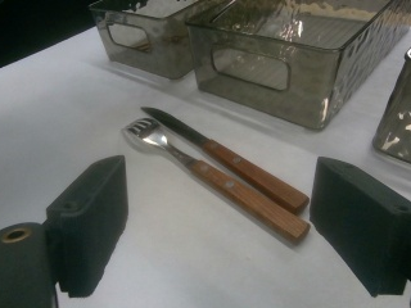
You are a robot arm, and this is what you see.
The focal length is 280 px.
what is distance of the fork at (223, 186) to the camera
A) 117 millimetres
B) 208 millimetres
B) 208 millimetres

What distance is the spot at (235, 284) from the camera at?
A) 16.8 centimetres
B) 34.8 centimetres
A) 16.8 centimetres

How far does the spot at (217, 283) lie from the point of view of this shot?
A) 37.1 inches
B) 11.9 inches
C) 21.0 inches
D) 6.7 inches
D) 6.7 inches

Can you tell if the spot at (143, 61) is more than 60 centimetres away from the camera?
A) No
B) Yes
A) No

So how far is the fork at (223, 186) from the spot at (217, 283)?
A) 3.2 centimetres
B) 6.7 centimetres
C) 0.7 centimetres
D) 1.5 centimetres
B) 6.7 centimetres

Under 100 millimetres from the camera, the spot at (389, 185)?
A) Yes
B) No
B) No

